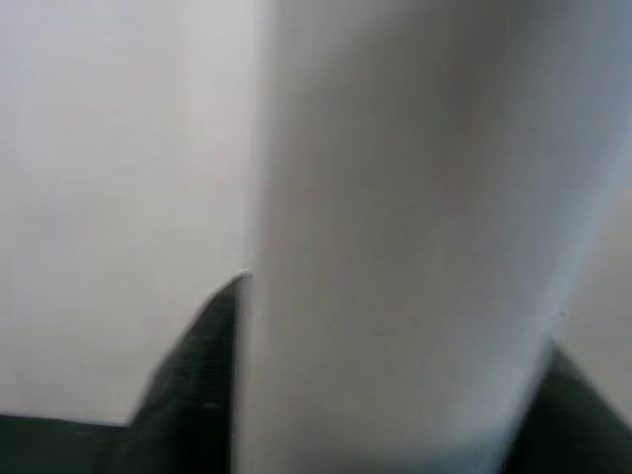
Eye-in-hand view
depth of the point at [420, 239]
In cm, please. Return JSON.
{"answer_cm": 7}
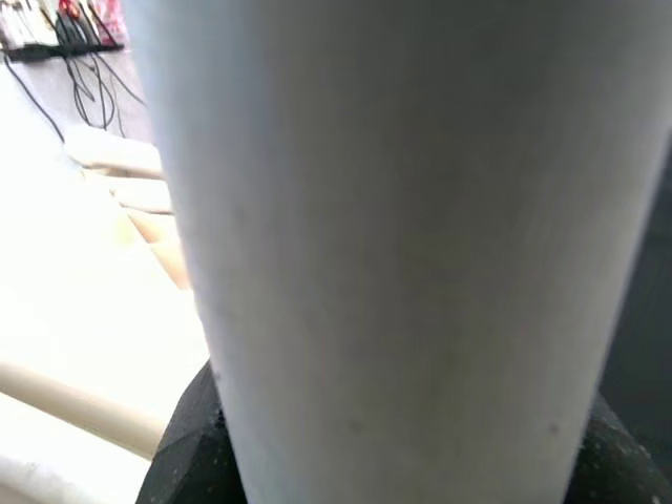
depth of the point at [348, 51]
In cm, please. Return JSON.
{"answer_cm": 4}
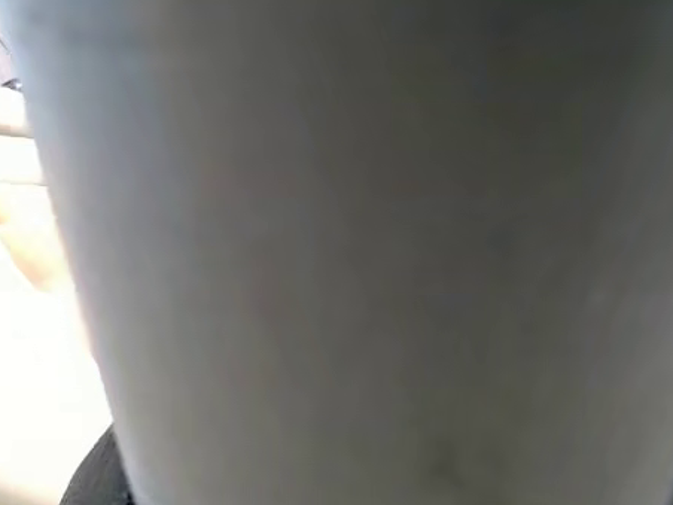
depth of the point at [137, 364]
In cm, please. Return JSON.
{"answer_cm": 5}
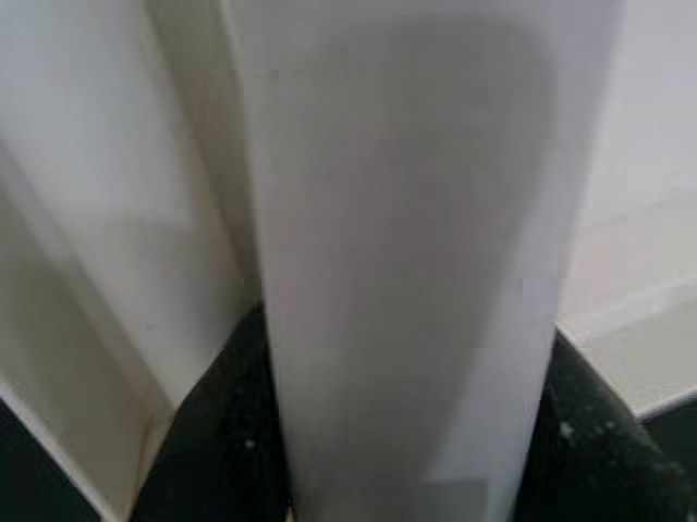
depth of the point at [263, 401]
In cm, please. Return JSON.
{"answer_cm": 6}
